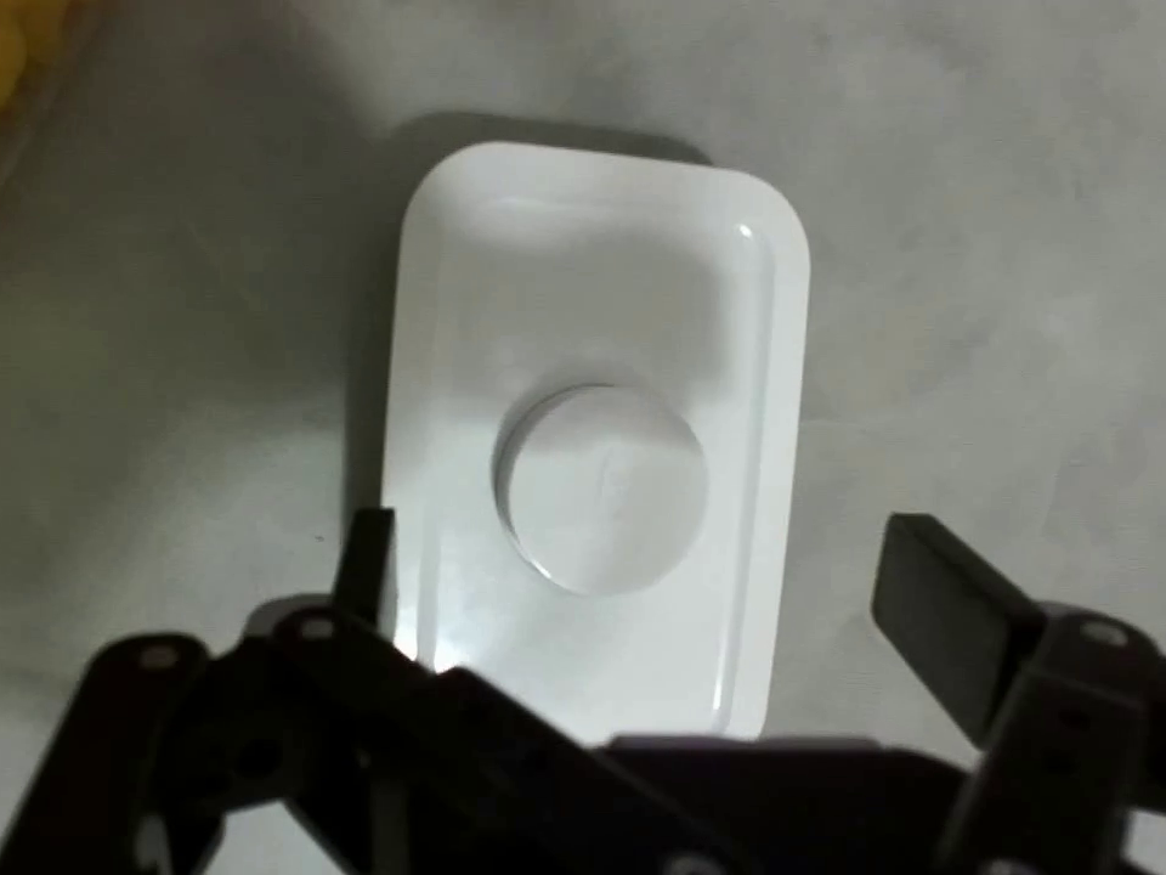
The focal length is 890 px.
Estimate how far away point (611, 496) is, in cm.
21.4
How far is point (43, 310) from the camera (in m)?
0.218
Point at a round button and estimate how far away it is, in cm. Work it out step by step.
Pixel: (599, 475)
Edges: (496, 490), (706, 490)
Apparent size = 706 - 496 = 210 px
Actual size: about 5.2 cm
Distance = focal length * actual size / apparent size = 890 * 5.2 / 210 = 22.0 cm
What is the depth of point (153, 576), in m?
0.230
